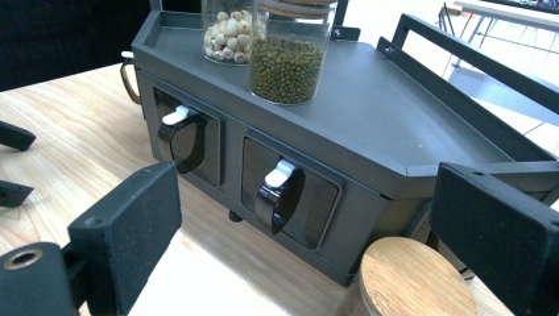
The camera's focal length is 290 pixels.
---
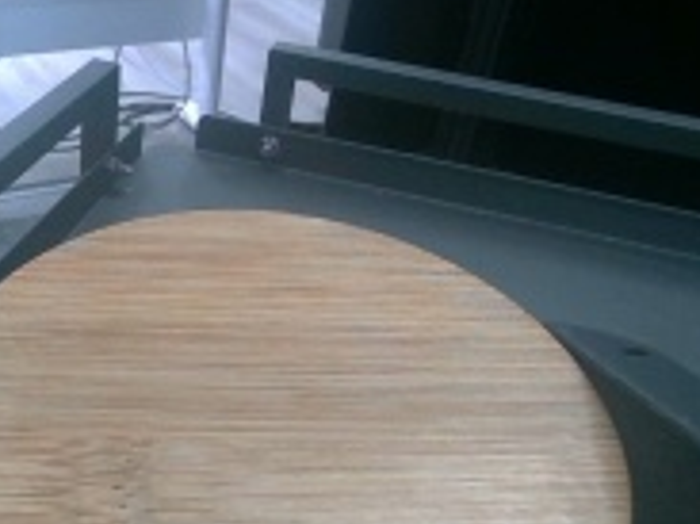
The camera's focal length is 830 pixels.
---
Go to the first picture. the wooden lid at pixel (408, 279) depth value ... 13.8 centimeters.
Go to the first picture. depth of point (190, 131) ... 20.5 centimeters.
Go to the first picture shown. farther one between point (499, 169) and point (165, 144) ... Point (165, 144).
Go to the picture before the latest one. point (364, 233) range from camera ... 15.9 centimeters.
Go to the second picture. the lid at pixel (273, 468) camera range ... 7.3 centimeters.
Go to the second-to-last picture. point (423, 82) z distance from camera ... 26.3 centimeters.
